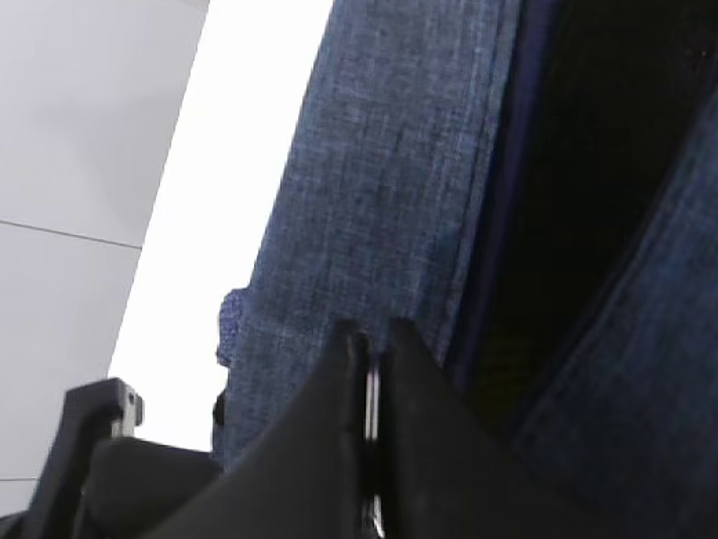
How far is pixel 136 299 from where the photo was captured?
0.770m

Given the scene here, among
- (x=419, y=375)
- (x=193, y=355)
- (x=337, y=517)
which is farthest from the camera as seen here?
(x=193, y=355)

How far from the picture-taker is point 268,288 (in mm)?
159

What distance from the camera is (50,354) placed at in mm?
1022

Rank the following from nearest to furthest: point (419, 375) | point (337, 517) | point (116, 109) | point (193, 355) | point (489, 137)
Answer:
point (337, 517) < point (419, 375) < point (489, 137) < point (193, 355) < point (116, 109)

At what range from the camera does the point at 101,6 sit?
0.895m

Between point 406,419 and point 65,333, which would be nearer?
point 406,419

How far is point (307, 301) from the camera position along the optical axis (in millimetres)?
156

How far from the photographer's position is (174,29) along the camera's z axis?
37.40 inches

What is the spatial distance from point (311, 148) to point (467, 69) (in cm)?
3.8

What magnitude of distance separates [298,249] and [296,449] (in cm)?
7.9

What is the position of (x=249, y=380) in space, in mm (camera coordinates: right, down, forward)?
(-26, 26, 164)

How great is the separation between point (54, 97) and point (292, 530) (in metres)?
0.968

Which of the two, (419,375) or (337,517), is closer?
(337,517)

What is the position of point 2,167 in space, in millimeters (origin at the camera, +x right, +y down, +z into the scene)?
(-472, -135, 911)

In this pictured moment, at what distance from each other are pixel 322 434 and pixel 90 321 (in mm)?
1031

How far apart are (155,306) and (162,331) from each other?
0.037 meters

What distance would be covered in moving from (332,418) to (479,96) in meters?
0.077

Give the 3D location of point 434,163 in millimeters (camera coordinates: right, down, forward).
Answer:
(16, -22, 142)

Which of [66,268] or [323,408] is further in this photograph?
[66,268]

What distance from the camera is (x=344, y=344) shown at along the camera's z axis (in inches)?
4.17

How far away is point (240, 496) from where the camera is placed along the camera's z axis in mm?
71

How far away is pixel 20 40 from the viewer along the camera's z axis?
0.862 metres
